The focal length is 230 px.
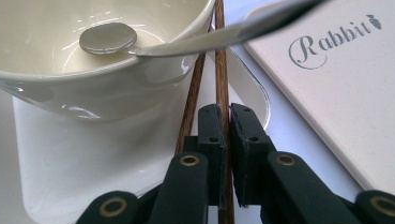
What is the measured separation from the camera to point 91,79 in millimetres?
81

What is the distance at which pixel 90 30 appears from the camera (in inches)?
6.32

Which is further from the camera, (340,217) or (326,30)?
(326,30)

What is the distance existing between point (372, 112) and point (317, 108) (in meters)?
0.036

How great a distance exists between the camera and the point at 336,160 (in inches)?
5.29

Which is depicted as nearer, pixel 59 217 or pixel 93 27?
pixel 59 217

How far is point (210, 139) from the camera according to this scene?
80 millimetres

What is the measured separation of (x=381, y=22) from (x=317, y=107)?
0.123 m

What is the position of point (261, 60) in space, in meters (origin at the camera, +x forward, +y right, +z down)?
(0.165, 0.046, -0.037)

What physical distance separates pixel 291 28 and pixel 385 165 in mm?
122

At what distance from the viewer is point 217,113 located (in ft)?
0.316

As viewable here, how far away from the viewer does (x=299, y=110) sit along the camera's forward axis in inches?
5.75

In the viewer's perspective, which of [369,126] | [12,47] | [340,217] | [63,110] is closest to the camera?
[340,217]

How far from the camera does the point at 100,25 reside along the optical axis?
0.541 feet

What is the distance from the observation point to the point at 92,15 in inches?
6.38

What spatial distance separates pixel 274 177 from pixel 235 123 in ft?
0.099

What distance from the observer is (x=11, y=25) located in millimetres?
127

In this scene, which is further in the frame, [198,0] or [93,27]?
[93,27]

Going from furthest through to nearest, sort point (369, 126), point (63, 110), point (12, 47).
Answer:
1. point (369, 126)
2. point (12, 47)
3. point (63, 110)

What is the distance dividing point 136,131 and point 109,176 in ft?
0.096

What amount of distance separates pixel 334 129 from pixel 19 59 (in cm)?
18.7

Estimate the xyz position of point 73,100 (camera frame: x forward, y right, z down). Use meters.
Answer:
(0.092, -0.049, -0.005)

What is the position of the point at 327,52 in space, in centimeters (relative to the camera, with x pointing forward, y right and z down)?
(17.8, 10.2, -4.6)
